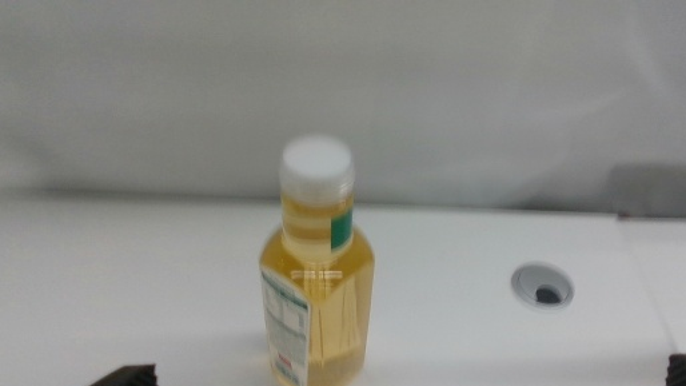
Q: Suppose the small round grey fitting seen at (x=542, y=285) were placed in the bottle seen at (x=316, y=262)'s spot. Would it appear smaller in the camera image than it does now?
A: No
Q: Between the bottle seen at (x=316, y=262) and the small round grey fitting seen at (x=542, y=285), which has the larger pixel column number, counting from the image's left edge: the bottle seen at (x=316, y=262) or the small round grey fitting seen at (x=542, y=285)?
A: The small round grey fitting
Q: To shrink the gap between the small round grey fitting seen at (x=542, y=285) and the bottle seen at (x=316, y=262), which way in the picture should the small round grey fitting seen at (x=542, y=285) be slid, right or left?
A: Left
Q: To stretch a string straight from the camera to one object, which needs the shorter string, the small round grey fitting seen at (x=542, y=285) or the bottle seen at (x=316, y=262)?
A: The bottle
